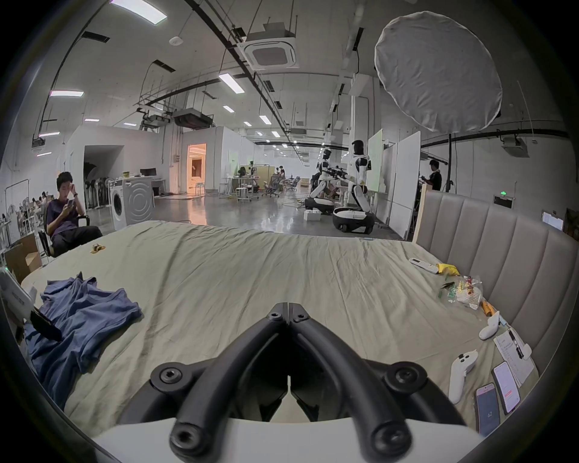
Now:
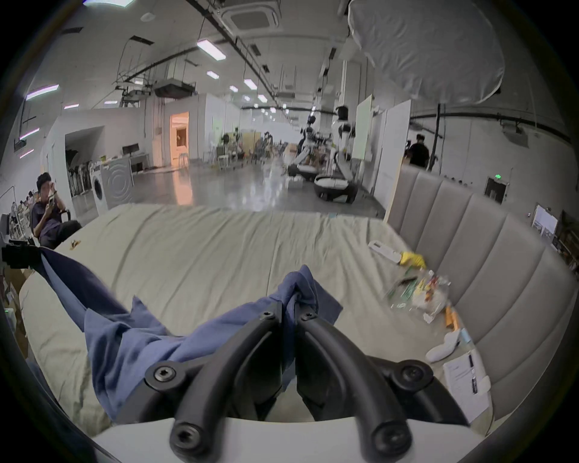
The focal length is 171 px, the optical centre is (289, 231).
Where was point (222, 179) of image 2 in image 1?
[237, 210]
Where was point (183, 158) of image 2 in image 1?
[200, 187]
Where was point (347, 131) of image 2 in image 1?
[364, 164]
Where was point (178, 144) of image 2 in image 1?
[193, 174]
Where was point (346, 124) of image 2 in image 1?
[363, 157]
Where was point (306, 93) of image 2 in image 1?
[316, 129]
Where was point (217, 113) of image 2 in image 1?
[233, 146]
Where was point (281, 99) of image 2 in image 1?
[293, 135]
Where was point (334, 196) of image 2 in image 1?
[353, 227]
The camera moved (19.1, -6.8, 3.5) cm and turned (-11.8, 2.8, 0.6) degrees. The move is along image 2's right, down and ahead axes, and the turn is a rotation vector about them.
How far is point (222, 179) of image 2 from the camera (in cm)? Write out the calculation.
Same point in image 1: (237, 210)
Lens distortion: too large to triangulate
Depth by eye: about 392.0 cm
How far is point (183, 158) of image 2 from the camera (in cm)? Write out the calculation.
Same point in image 1: (200, 187)
Lens distortion: too large to triangulate
Depth by eye: about 551.1 cm
